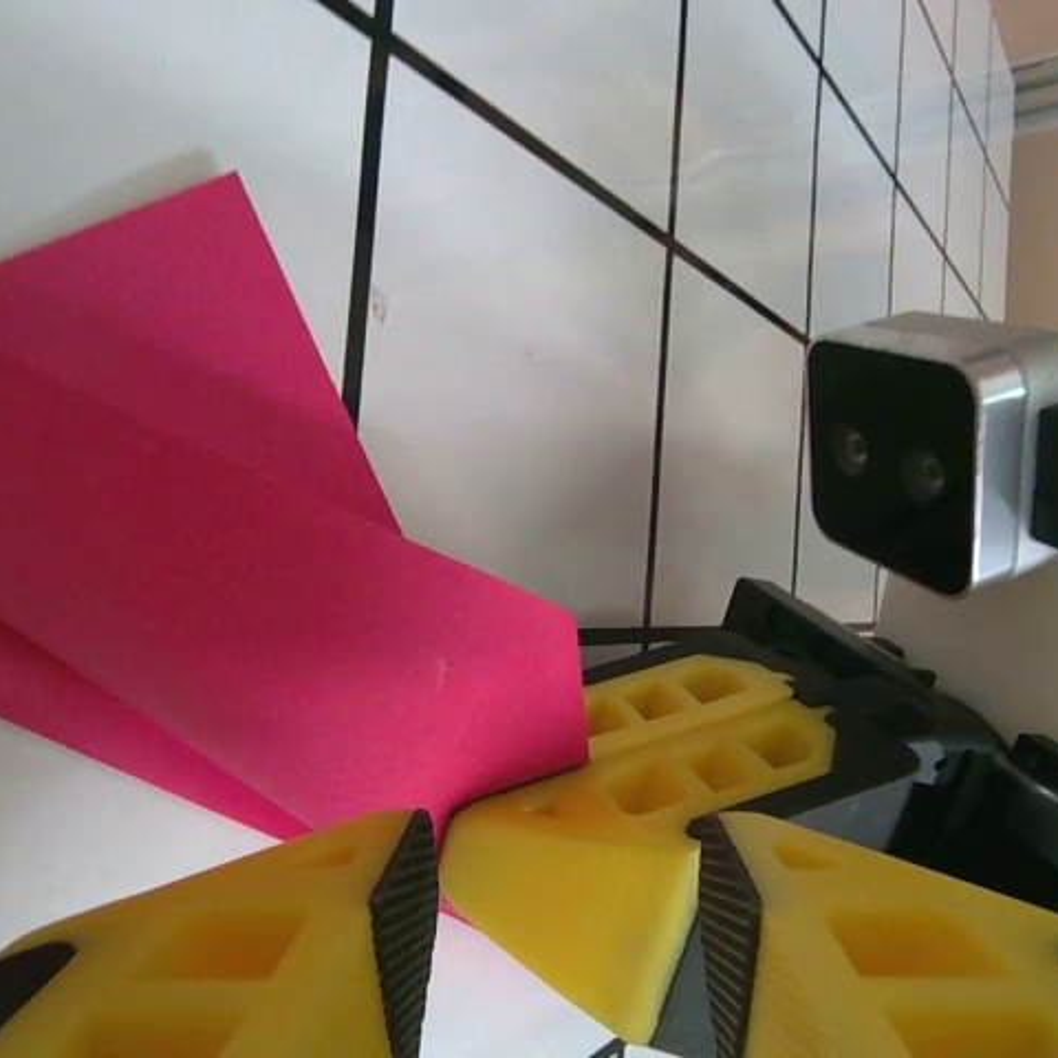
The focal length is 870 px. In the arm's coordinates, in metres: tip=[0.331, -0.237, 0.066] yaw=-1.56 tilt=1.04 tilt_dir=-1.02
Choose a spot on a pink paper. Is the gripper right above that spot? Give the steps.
Pink paper: at (351, 671)
Where the gripper would land: (312, 787)
Gap right in the picture ≈ 0.001 m
Gap up in the picture ≈ 0.016 m
Picture right, in the arm's axes = (cos(yaw), sin(yaw)) = (cos(-1.56), sin(-1.56)) = (0.011, -1.000)
Picture up, in the arm's axes = (-sin(yaw), cos(yaw)) = (1.000, 0.011)
Move = gap right · picture right + gap up · picture up = 0.001 · (0.011, -1.000) + 0.016 · (1.000, 0.011) = (0.016, -0.001) m
Goal = tip + move = (0.331, -0.237) + (0.016, -0.001) = (0.347, -0.238) m
Length of the move = √(0.016² + (-0.001)²) = 0.016 m
Lined up (within 0.02 m)? 0.016 < 0.02, so yes
